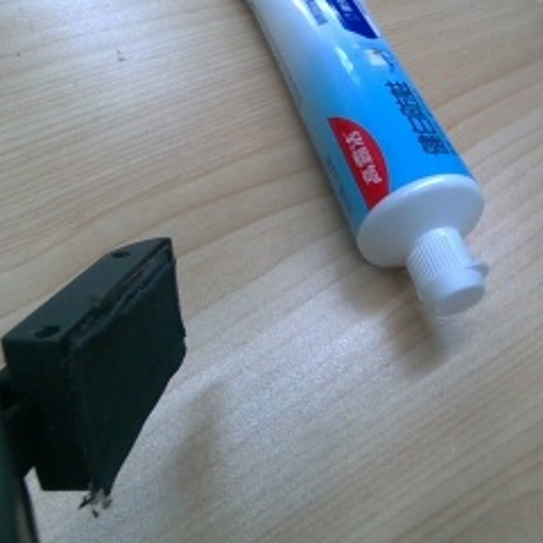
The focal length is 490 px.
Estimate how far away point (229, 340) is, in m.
0.138
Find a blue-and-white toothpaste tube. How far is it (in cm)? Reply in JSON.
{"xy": [401, 179], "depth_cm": 12.7}
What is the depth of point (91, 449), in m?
0.068
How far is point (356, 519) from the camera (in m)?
0.119
